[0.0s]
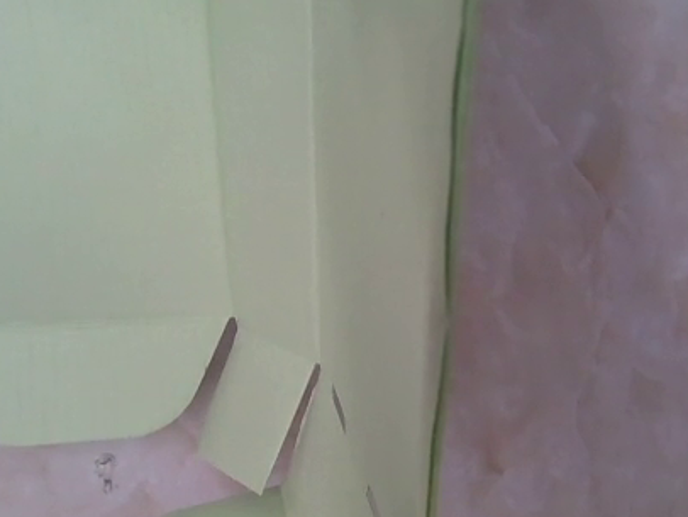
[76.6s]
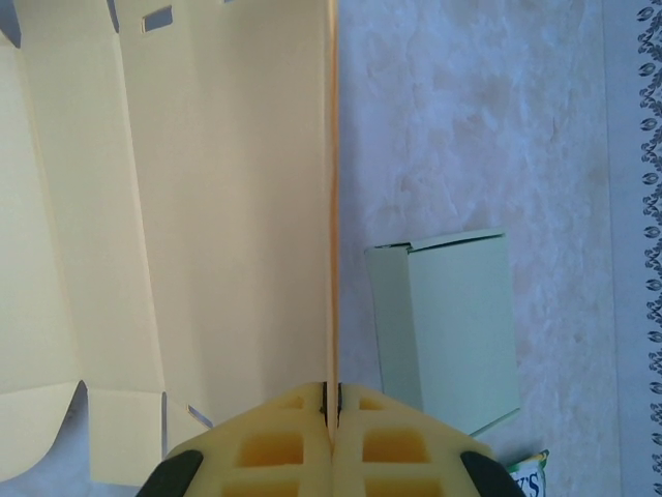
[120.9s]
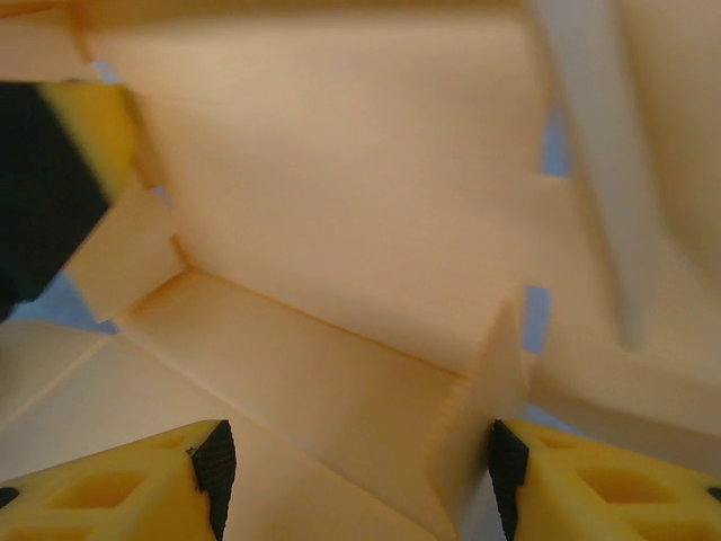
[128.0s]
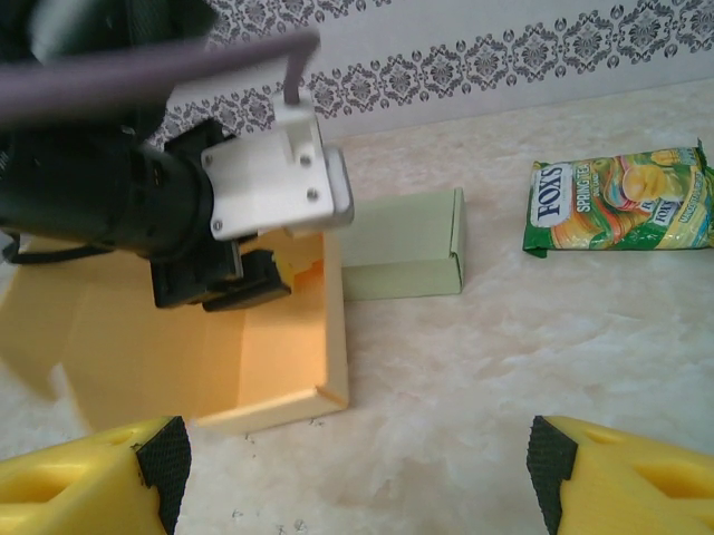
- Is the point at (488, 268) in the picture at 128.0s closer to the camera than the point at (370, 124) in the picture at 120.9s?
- No.
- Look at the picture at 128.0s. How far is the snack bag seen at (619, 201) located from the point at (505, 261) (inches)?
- 4.1 inches.
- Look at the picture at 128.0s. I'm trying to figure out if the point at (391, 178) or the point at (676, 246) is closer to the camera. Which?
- The point at (676, 246).
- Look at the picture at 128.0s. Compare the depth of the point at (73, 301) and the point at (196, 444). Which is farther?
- The point at (196, 444).
